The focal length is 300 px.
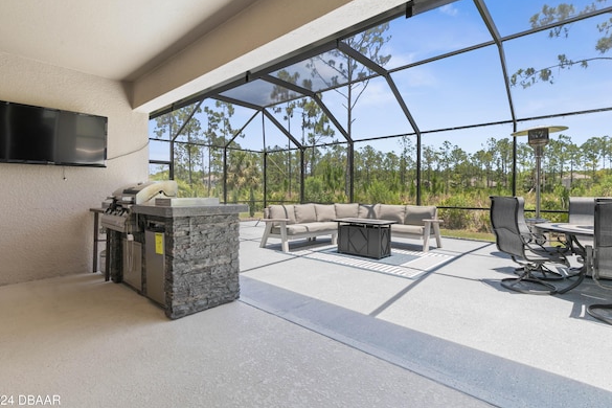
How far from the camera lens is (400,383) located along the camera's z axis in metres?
1.77

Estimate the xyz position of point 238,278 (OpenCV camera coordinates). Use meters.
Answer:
(-0.71, 0.78, 3.18)

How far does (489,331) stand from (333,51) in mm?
4997

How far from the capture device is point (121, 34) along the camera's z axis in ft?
10.4

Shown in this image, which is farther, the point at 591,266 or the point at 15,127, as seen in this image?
the point at 15,127

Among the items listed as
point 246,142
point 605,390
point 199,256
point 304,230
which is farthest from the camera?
point 246,142

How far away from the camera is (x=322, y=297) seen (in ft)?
10.6

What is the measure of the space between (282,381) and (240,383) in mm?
251

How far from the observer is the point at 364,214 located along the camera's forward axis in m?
6.79

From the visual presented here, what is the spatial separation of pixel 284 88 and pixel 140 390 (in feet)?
21.9

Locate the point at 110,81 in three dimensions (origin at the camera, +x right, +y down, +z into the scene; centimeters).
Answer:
(-292, -184, 447)

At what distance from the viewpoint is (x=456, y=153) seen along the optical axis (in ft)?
23.7

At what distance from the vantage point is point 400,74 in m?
6.17

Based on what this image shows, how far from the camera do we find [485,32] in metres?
4.79

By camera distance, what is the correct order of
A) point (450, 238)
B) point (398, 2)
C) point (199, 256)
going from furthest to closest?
point (450, 238), point (199, 256), point (398, 2)

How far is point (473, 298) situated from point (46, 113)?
18.2 ft

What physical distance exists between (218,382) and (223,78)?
3.20m

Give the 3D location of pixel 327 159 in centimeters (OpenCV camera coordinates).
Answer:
(68, -137, 912)

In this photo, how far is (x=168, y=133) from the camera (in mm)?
8409

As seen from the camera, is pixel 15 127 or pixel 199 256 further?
pixel 15 127

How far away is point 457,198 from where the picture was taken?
722cm

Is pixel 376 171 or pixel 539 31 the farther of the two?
pixel 376 171

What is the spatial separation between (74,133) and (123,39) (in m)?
1.58
